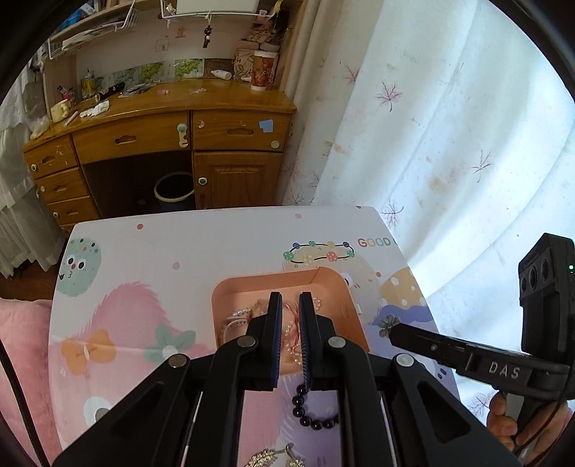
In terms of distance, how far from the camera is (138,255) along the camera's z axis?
294mm

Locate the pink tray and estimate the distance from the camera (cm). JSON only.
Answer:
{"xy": [325, 284], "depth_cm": 31.8}

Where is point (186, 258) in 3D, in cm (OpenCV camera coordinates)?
(-15.2, 2.3, 31.2)

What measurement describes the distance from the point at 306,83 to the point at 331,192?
0.407m

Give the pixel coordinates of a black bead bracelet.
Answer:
(314, 412)

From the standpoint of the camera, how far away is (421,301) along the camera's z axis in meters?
0.350

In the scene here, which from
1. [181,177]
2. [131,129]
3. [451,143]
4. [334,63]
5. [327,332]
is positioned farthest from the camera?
[181,177]

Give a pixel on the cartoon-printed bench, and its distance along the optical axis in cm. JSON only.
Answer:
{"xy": [150, 252], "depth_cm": 30.3}

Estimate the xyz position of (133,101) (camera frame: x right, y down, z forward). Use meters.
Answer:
(-0.555, -0.520, 0.532)

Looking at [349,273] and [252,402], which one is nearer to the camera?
[252,402]

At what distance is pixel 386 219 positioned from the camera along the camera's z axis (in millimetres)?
456

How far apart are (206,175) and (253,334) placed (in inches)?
31.42

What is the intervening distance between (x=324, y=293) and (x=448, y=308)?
22.7 centimetres

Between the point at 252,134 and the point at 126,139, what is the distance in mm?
451

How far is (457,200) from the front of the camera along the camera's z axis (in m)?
0.278

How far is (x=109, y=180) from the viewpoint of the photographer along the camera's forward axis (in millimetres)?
781

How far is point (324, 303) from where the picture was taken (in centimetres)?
31.1

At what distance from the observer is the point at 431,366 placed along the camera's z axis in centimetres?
27.1

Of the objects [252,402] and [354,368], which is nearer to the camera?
[354,368]

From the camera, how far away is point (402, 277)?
37.6cm
